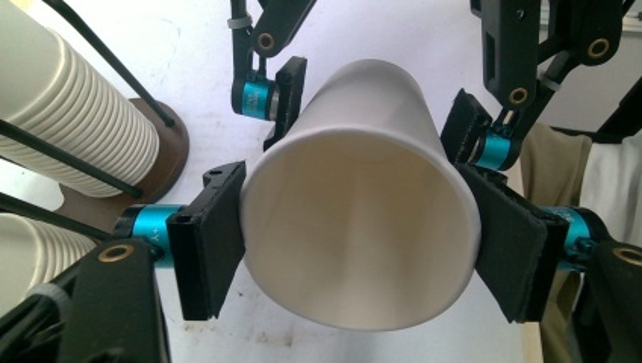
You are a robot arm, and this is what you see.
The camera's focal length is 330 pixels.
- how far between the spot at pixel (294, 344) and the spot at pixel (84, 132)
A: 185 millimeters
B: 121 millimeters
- A
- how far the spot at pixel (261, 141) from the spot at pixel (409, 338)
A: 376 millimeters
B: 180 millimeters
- B
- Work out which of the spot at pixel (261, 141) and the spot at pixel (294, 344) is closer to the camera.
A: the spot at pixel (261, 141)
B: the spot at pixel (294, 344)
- B
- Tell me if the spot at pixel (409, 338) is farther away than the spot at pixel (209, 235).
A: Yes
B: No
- A
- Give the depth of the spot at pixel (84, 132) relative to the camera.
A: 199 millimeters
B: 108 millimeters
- A
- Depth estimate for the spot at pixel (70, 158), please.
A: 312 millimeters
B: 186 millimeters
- B
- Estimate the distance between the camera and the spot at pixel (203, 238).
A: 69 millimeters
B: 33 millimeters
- A
